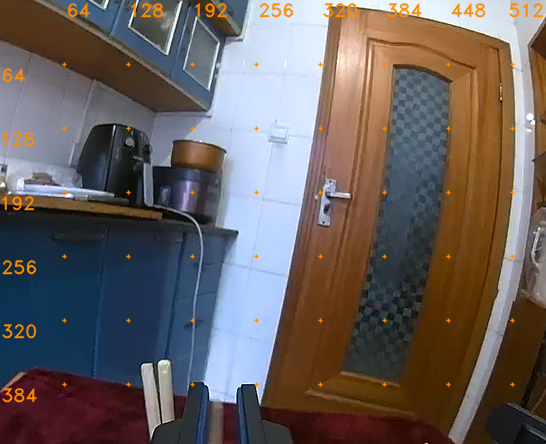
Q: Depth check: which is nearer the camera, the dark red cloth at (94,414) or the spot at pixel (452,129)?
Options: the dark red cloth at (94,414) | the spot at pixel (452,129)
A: the dark red cloth at (94,414)
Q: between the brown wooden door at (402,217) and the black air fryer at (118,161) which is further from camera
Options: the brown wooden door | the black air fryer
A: the brown wooden door
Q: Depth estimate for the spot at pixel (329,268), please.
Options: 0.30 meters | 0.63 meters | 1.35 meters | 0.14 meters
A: 1.35 meters
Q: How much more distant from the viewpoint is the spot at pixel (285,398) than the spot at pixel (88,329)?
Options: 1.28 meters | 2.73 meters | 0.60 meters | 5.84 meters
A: 0.60 meters
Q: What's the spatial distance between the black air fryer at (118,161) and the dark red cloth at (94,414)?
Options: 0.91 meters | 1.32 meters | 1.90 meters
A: 0.91 meters
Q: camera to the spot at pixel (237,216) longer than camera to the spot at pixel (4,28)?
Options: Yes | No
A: Yes
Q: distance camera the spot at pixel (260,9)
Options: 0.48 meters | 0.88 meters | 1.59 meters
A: 1.59 meters
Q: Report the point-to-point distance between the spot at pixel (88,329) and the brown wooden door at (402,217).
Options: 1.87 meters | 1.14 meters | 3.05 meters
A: 1.14 meters
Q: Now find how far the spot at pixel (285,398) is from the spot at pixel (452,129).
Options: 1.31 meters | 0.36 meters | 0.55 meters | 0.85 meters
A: 1.31 meters
